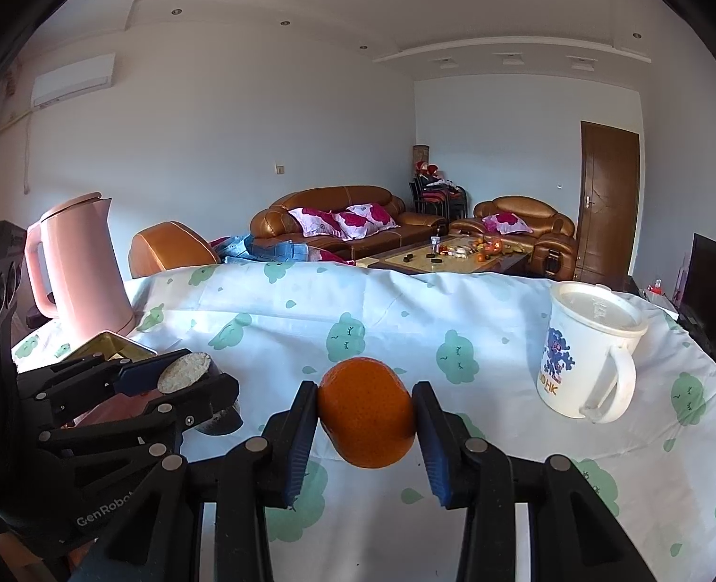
From the camera's viewpoint, the closer of the surface at (170, 409) and the surface at (212, 223) is the surface at (170, 409).
The camera sees the surface at (439, 228) at a depth of 11 feet.
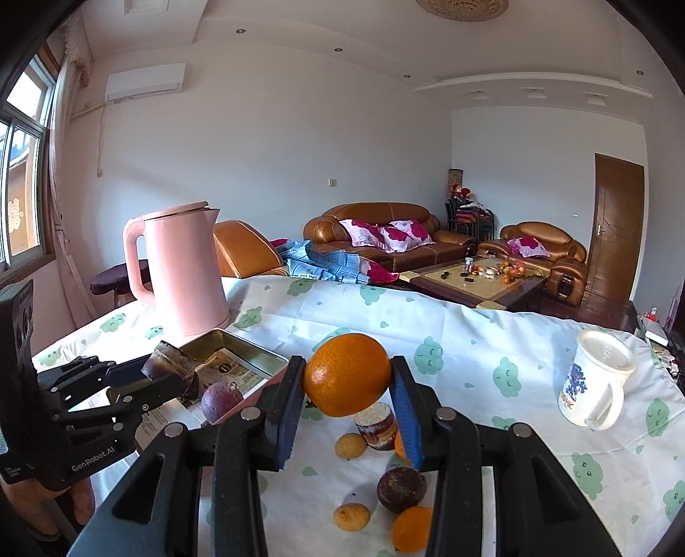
From the camera's viewpoint, the closer of the surface at (559, 295) and the surface at (516, 183) is the surface at (559, 295).
The camera sees the surface at (200, 189) at a depth of 7 feet.
